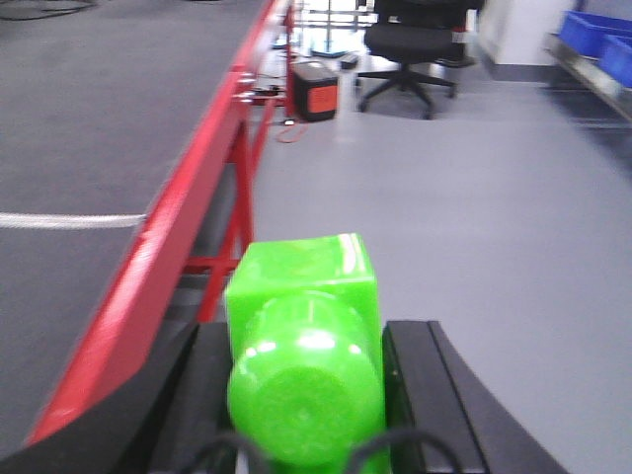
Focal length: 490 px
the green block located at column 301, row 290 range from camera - 101 millimetres
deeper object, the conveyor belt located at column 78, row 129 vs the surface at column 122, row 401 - The conveyor belt located at column 78, row 129
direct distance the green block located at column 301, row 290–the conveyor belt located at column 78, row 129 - 923 millimetres
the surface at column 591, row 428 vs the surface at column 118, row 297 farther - The surface at column 591, row 428
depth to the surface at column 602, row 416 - 1303 millimetres
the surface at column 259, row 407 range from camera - 87 millimetres
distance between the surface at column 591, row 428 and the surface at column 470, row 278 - 589 millimetres
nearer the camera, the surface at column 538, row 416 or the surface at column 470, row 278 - The surface at column 538, row 416
